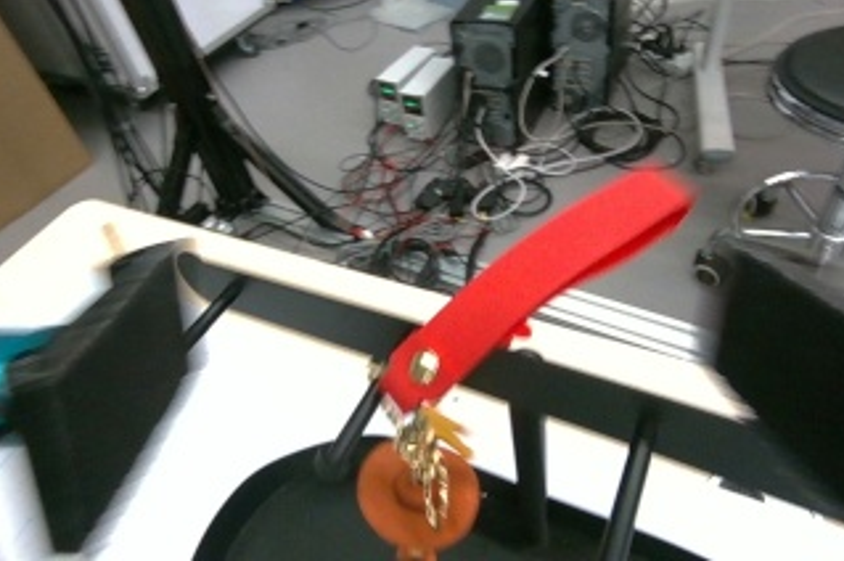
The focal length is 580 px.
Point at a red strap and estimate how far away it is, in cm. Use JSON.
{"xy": [620, 220], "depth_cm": 13.0}
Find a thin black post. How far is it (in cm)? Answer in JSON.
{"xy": [625, 512], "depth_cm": 12.0}
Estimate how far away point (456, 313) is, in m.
0.14
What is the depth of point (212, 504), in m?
0.33
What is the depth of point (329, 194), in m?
1.53
